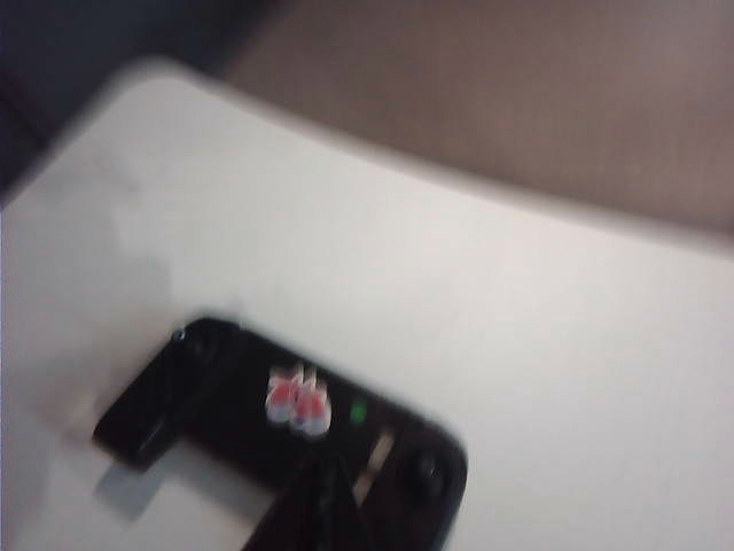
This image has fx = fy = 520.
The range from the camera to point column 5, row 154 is 47.7 in.
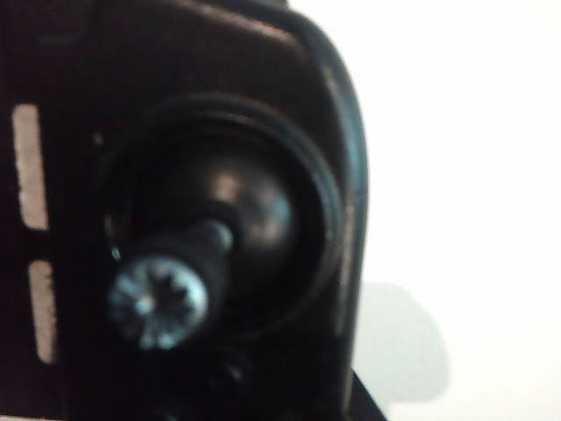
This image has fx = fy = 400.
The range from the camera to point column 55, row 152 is 2.4 in.
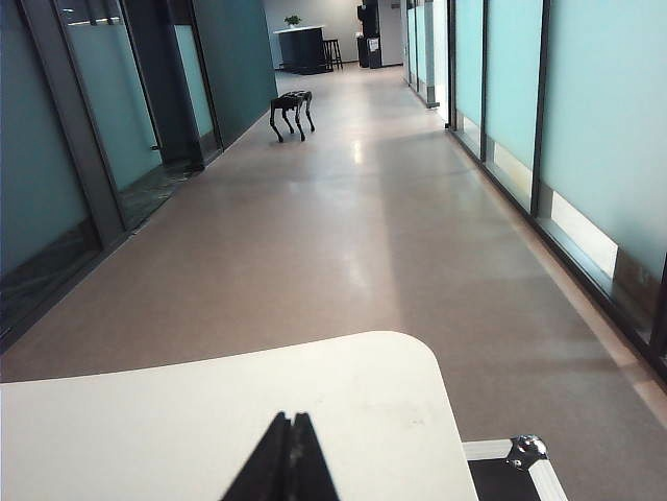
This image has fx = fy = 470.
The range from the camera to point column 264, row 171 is 151.1 in.
